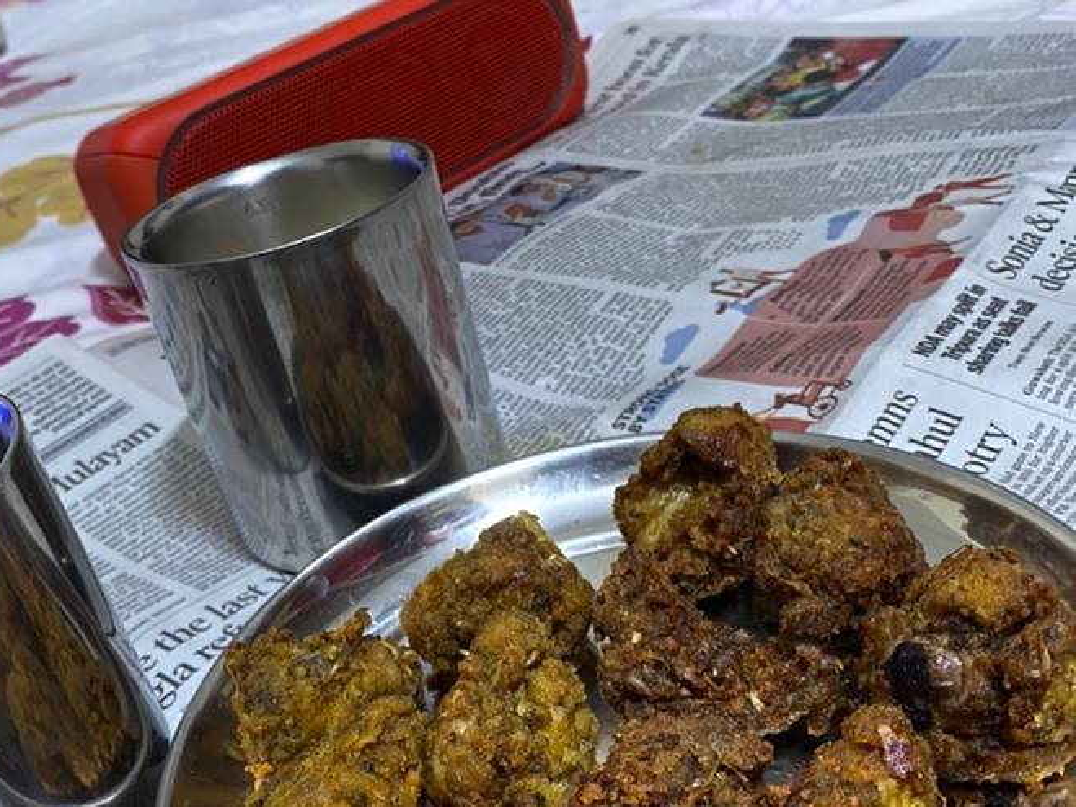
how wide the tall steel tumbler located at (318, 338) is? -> It measures about 2.7 in.
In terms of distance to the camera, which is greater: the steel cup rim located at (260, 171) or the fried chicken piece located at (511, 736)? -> That would be the steel cup rim.
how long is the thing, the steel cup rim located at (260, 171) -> Around 3.1 in long.
